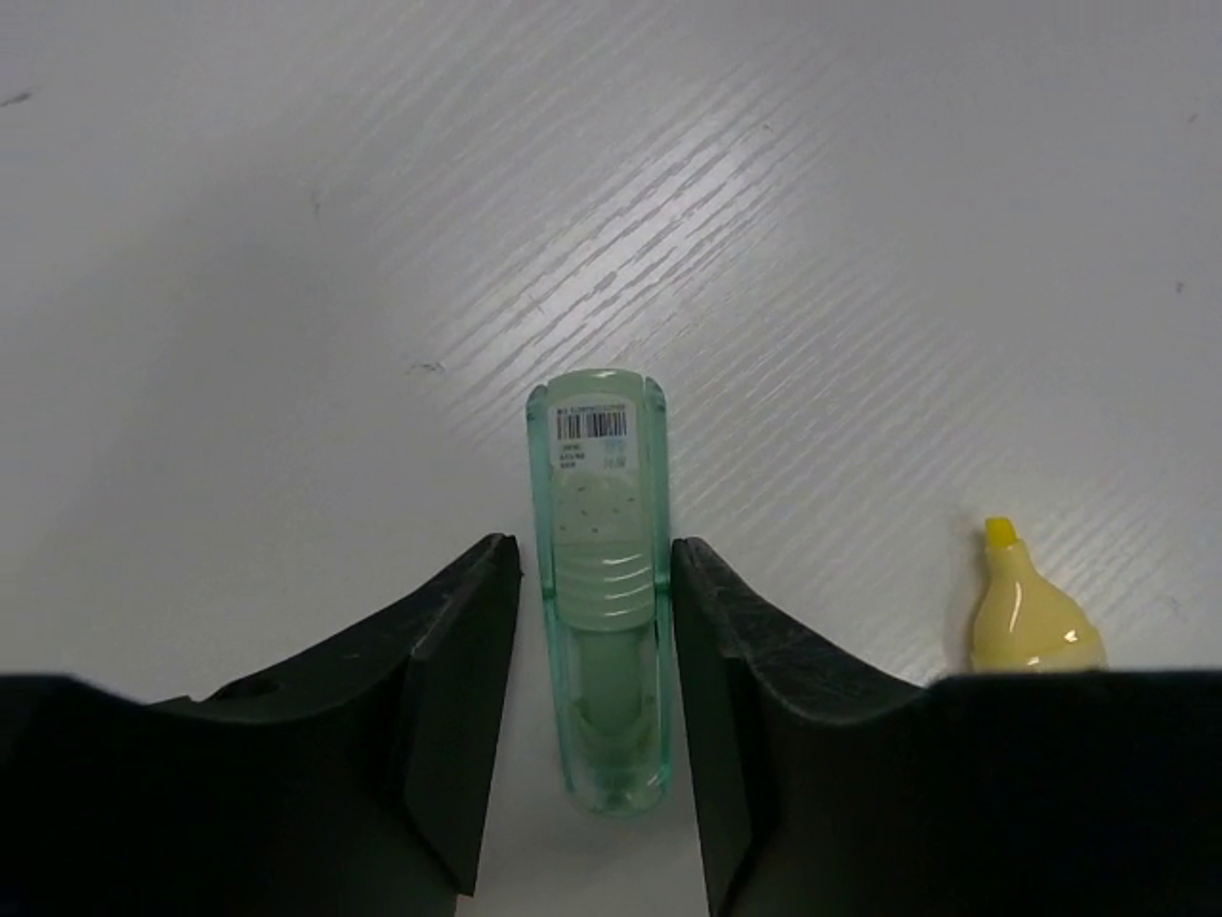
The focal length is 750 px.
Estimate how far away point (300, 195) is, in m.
0.153
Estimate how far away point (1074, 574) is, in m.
0.147
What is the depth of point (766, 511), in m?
0.149
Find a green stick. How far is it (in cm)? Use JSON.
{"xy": [600, 478], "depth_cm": 13.7}
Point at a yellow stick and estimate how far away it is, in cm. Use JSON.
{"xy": [1033, 621], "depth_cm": 13.8}
